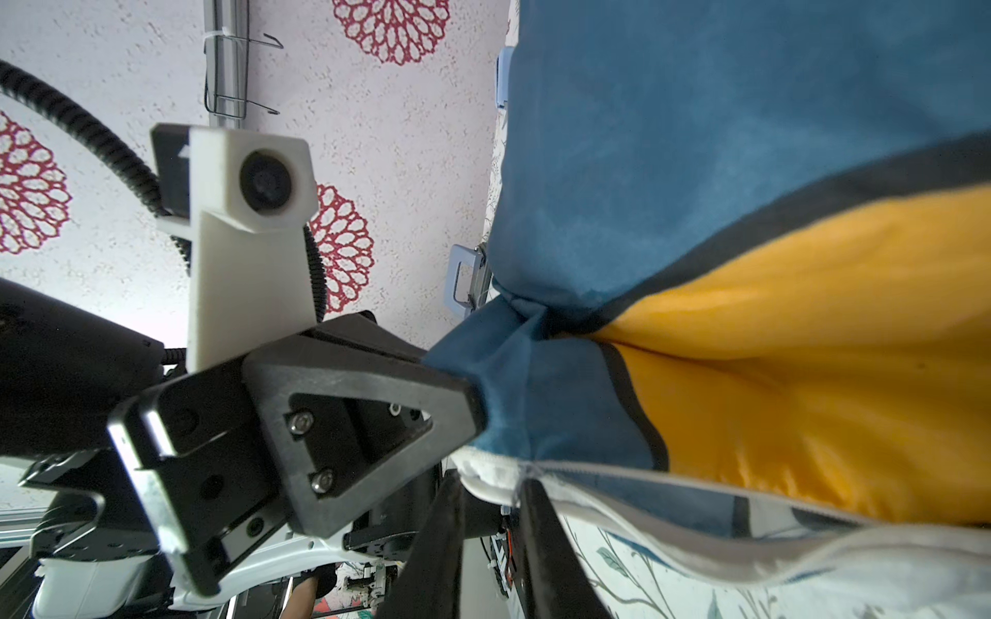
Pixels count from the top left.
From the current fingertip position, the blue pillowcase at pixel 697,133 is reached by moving 3.6 cm to the right, 8.6 cm up and 0.5 cm forward.
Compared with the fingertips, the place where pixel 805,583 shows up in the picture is lower.
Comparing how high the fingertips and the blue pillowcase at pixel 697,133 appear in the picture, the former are lower.
